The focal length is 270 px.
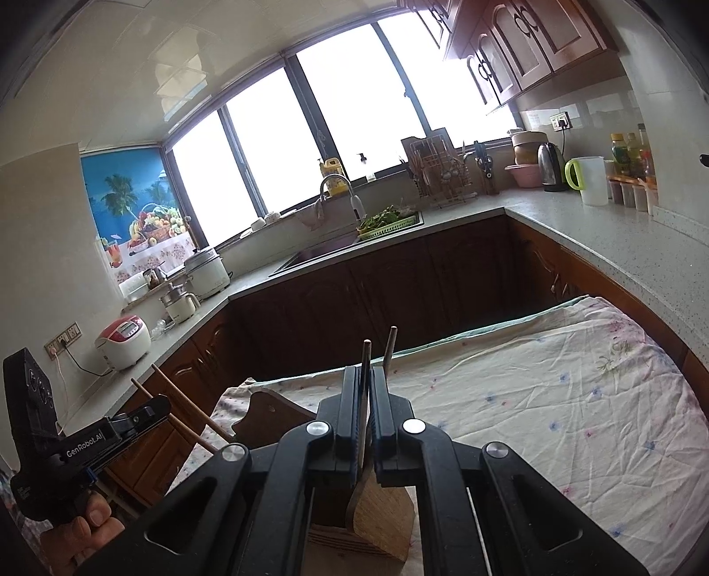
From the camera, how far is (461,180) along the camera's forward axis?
1254 mm

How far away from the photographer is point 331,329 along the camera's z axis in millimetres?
1371

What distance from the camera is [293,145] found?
1673mm

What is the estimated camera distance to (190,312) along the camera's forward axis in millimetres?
1319

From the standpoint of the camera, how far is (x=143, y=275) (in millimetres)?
1378

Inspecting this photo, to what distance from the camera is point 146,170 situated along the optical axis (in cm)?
151.2

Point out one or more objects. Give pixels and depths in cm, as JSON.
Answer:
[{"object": "wooden utensil holder", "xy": [385, 522], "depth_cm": 14.5}]

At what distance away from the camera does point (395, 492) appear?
17.2cm

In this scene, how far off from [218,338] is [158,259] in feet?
3.28

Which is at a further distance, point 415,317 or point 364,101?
point 364,101

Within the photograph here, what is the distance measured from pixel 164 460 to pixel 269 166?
1.95m

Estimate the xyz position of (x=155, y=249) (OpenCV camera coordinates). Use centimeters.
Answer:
(-153.5, -40.8, 159.6)

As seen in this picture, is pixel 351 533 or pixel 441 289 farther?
pixel 441 289

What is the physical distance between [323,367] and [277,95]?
1.92 meters

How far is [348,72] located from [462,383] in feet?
6.50

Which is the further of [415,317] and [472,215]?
[415,317]

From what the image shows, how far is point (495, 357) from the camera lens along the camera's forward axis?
366 millimetres

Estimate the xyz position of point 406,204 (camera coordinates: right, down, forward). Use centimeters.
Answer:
(26.5, -57.4, 149.6)
